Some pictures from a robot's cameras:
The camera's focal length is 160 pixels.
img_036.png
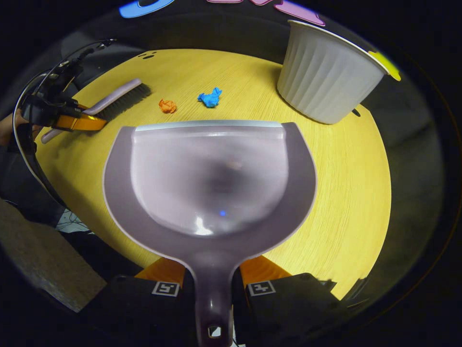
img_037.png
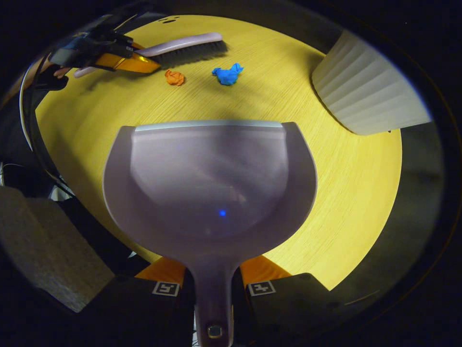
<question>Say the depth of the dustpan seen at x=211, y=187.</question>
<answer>166 millimeters</answer>
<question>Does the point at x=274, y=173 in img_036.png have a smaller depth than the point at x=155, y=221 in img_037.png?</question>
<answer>no</answer>
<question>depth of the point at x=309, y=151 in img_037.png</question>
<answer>149 millimeters</answer>
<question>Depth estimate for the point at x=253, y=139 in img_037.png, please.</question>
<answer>177 millimeters</answer>
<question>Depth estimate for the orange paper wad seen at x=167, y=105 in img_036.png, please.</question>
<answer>259 millimeters</answer>
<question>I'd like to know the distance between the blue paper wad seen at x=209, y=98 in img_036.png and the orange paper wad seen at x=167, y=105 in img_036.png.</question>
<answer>86 millimeters</answer>
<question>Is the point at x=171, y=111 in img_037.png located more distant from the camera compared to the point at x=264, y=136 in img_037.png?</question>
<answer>yes</answer>
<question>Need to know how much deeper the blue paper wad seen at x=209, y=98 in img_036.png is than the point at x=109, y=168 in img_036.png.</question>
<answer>146 millimeters</answer>
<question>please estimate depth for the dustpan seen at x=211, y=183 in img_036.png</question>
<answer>165 millimeters</answer>
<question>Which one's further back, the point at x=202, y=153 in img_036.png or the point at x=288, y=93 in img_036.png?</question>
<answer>the point at x=288, y=93 in img_036.png</answer>
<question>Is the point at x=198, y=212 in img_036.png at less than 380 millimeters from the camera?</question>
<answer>yes</answer>
